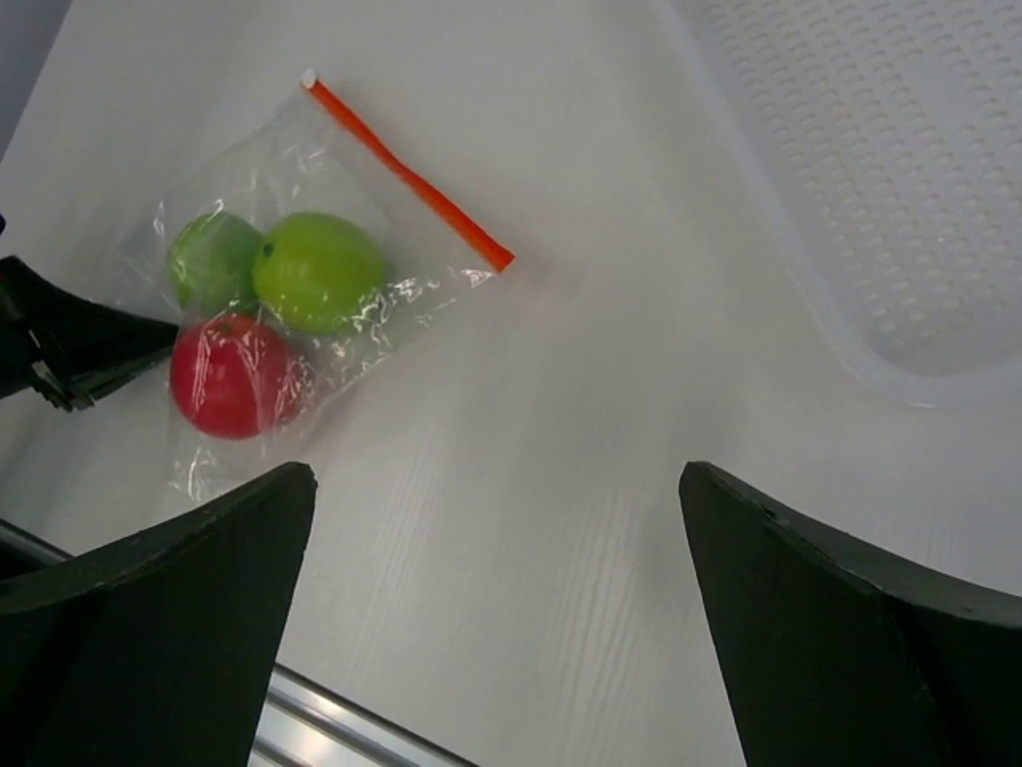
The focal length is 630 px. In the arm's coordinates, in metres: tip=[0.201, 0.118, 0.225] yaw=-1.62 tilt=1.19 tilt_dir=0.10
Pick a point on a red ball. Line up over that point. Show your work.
Red ball: at (235, 374)
Going straight down, the gripper lands at: (631, 531)
Gap right in the image ≈ -0.226 m
Gap up in the image ≈ 0.093 m
Image right, in the arm's axes = (cos(yaw), sin(yaw)) = (cos(-1.62), sin(-1.62)) = (-0.049, -0.999)
Image up, in the arm's axes = (-sin(yaw), cos(yaw)) = (0.999, -0.049)
Move = gap right × image right + gap up × image up = -0.226 × (-0.049, -0.999) + 0.093 × (0.999, -0.049) = (0.104, 0.221) m
Goal = tip + move = (0.201, 0.118) + (0.104, 0.221) = (0.305, 0.339) m
Distance to move = √(0.104² + 0.221²) = 0.244 m
Lined up already (within 0.02 m)? 0.244 ≥ 0.02, so no
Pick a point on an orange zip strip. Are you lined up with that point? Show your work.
Orange zip strip: at (499, 256)
Going straight down, the gripper lands at: (631, 531)
Gap right in the image ≈ -0.074 m
Gap up in the image ≈ 0.174 m
Image right, in the arm's axes = (cos(yaw), sin(yaw)) = (cos(-1.62), sin(-1.62)) = (-0.049, -0.999)
Image up, in the arm's axes = (-sin(yaw), cos(yaw)) = (0.999, -0.049)
Move = gap right × image right + gap up × image up = -0.074 × (-0.049, -0.999) + 0.174 × (0.999, -0.049) = (0.177, 0.065) m
Goal = tip + move = (0.201, 0.118) + (0.177, 0.065) = (0.378, 0.183) m
Distance to move = √(0.177² + 0.065²) = 0.189 m
Lined up (within 0.02 m)? 0.189 ≥ 0.02, so no
